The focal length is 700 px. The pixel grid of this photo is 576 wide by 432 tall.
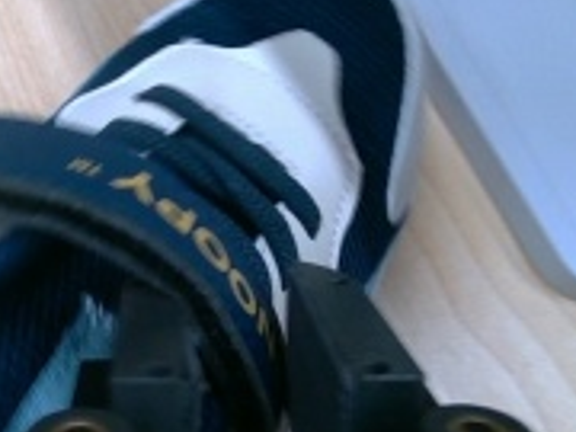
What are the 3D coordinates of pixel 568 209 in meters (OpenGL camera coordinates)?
(0.078, 0.001, -0.213)

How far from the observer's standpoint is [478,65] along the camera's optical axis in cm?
21.7

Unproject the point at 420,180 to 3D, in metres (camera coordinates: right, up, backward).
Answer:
(0.037, 0.010, -0.211)

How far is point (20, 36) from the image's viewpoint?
189 mm

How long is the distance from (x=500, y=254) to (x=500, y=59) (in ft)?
0.19

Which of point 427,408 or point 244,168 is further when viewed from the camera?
point 244,168

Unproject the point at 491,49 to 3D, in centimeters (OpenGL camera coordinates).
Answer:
(5.8, 4.8, -22.0)

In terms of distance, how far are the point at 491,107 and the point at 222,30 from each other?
8.6cm

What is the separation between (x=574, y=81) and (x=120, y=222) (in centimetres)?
17.4

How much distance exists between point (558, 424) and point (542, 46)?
0.360 ft

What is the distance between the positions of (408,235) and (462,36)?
6.1 centimetres

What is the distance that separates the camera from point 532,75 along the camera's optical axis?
221 millimetres

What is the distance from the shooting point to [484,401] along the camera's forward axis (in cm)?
20.1

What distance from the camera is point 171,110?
139 mm

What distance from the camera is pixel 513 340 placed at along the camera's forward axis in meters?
0.21

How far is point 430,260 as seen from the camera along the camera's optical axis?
20.6 cm

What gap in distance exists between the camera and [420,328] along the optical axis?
201 mm

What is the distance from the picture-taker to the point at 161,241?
3.60 inches

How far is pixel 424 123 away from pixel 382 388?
0.15 metres
